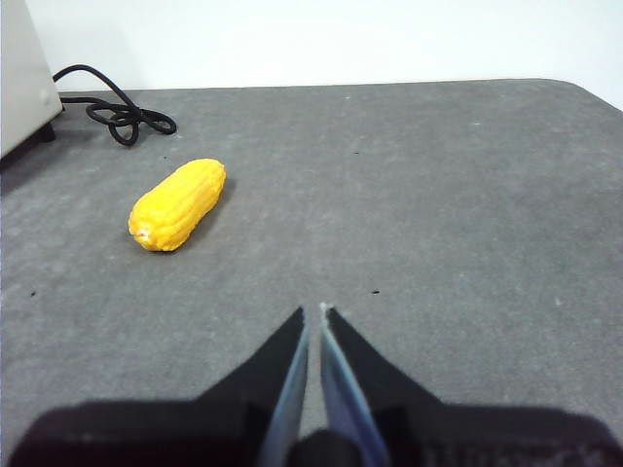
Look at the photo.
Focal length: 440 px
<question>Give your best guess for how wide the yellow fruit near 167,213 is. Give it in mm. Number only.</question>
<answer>46</answer>
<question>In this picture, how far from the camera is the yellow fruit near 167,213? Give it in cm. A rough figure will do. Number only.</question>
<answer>34</answer>
